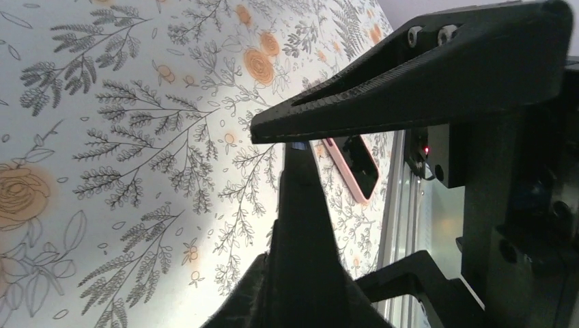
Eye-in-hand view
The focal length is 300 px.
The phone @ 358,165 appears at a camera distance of 37.3 cm.
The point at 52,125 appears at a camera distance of 15.6 cm.
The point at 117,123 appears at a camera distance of 18.2 cm.
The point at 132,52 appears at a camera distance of 20.1 cm.
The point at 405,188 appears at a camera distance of 50.0 cm.
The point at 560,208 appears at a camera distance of 9.0 cm.
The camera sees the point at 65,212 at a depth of 15.1 cm.
